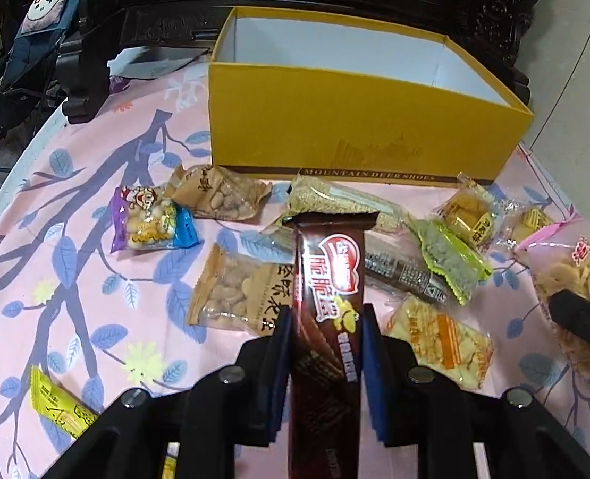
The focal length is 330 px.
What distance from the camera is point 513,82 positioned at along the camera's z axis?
38.1 centimetres

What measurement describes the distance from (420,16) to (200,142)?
453 mm

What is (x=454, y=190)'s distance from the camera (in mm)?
339

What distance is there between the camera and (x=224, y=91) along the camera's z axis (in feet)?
0.769

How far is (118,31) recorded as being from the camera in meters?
0.384

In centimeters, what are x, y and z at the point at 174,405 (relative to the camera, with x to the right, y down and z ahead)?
(-3.1, 4.2, 7.1)

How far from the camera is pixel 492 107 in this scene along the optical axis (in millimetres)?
248

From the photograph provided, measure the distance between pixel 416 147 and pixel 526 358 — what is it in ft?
0.735

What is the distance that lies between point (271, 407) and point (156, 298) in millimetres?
184

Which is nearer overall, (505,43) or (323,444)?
(323,444)

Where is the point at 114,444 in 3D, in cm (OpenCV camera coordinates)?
(-4.1, 4.5, 5.3)

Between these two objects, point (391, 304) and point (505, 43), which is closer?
point (391, 304)

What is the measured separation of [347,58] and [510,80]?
0.264 metres

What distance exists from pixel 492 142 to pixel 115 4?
0.560m

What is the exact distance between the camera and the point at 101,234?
255mm

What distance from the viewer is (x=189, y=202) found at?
25.8cm

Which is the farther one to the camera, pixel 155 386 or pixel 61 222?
pixel 61 222

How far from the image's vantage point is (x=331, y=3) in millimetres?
436

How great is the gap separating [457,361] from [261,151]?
9.21 inches

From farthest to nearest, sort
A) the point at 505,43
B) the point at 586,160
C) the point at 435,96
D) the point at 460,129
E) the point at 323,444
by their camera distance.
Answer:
1. the point at 505,43
2. the point at 586,160
3. the point at 460,129
4. the point at 435,96
5. the point at 323,444

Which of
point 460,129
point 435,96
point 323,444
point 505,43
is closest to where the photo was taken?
point 323,444

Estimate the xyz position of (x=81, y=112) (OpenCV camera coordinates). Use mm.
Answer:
(-286, -162, 340)

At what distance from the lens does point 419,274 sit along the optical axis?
0.227 metres
